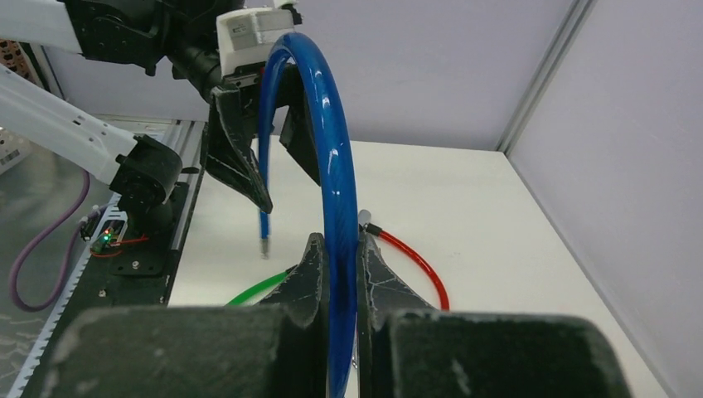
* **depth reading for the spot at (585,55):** 28 inches
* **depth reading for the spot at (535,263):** 26 inches
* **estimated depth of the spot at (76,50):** 14 inches
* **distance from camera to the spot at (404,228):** 26 inches
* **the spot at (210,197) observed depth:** 25 inches
